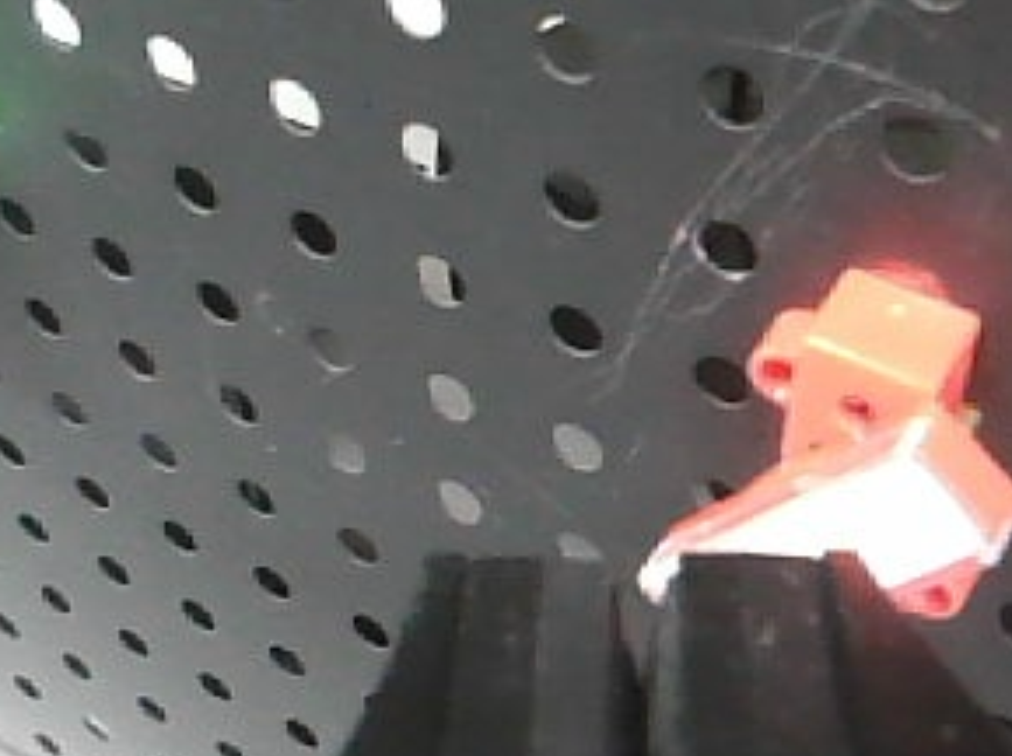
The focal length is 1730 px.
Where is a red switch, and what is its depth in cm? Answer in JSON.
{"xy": [887, 477], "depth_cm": 14.3}
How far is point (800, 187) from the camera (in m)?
0.158
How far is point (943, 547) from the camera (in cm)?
14.6
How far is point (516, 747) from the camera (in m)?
0.093
